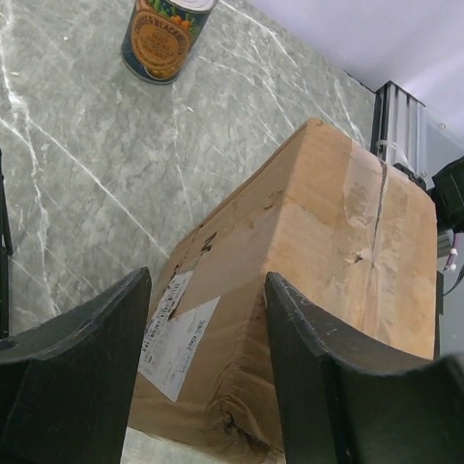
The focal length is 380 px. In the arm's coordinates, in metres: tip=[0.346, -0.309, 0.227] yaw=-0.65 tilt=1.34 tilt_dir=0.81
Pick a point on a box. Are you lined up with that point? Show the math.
Box: pixel (326, 217)
Where the gripper would land, going straight down: (111, 346)
Gap right in the picture ≈ 0.056 m
Gap up in the picture ≈ 0.037 m
Picture right, in the arm's axes = (cos(yaw), sin(yaw)) = (cos(-0.65), sin(-0.65)) = (0.796, -0.605)
Picture up, in the arm's axes = (-sin(yaw), cos(yaw)) = (0.605, 0.796)
Move = gap right × picture right + gap up × picture up = 0.056 × (0.796, -0.605) + 0.037 × (0.605, 0.796) = (0.067, -0.004) m
Target = tip + move = (0.346, -0.309) + (0.067, -0.004) = (0.413, -0.313) m
Length of the move = √(0.067² + (-0.004)²) = 0.067 m
Lined up (within 0.02 m)? 0.067 ≥ 0.02, so no
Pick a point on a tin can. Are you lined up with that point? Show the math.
Tin can: pixel (165, 28)
Where the gripper would land, going straight down: (111, 346)
Gap right in the picture ≈ -0.001 m
Gap up in the picture ≈ 0.294 m
Picture right, in the arm's axes = (cos(yaw), sin(yaw)) = (cos(-0.65), sin(-0.65)) = (0.796, -0.605)
Picture up, in the arm's axes = (-sin(yaw), cos(yaw)) = (0.605, 0.796)
Move = gap right × picture right + gap up × picture up = -0.001 × (0.796, -0.605) + 0.294 × (0.605, 0.796) = (0.177, 0.235) m
Target = tip + move = (0.346, -0.309) + (0.177, 0.235) = (0.523, -0.074) m
Length of the move = √(0.177² + 0.235²) = 0.294 m
Lined up (within 0.02 m)? 0.294 ≥ 0.02, so no
